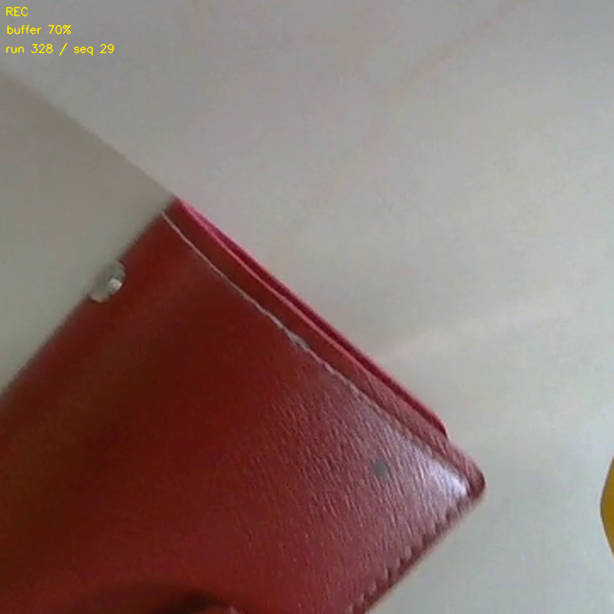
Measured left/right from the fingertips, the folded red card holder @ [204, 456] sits 1.0 centimetres to the left.
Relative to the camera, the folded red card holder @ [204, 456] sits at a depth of 10.6 centimetres.
